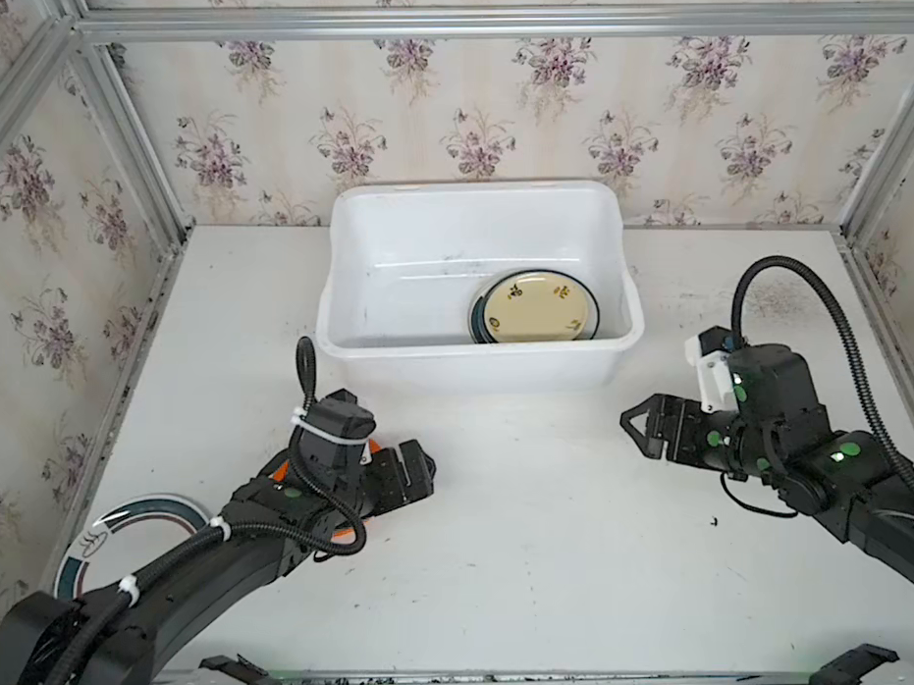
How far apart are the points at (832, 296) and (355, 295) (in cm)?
73.7
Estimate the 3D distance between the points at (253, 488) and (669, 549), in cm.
51.3
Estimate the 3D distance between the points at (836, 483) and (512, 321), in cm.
56.0
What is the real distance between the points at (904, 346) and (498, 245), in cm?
67.8
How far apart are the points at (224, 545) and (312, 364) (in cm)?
21.1
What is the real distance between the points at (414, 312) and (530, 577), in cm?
43.2
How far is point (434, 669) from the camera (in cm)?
79.5
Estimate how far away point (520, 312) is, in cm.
106.5
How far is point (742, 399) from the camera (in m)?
0.65
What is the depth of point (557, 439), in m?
0.98
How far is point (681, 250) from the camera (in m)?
1.23
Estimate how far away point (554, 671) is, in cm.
79.7
